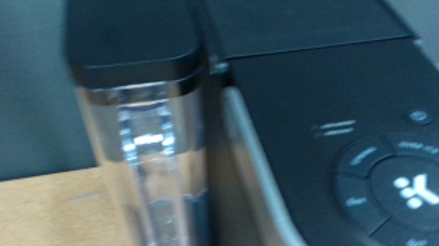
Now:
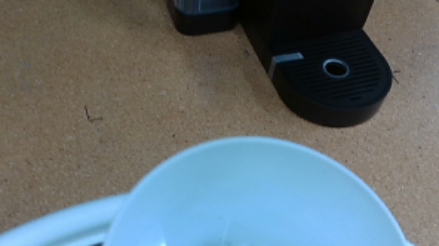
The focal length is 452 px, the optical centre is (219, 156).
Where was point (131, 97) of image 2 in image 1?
out of view
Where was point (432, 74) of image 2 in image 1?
out of view
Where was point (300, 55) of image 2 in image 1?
out of view
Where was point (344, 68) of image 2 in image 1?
out of view
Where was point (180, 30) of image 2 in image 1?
out of view
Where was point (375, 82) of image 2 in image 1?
out of view
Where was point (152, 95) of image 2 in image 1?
out of view
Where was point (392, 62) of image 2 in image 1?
out of view
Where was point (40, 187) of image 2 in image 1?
out of view
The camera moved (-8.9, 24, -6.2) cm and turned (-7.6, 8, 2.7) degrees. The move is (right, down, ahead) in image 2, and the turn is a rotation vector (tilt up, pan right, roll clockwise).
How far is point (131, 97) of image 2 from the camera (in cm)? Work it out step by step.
In image 1: out of view, so can't triangulate
Estimated depth ~ 47.3 cm
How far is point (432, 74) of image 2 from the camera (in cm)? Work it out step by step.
In image 1: out of view, so can't triangulate
Estimated depth ~ 52.9 cm
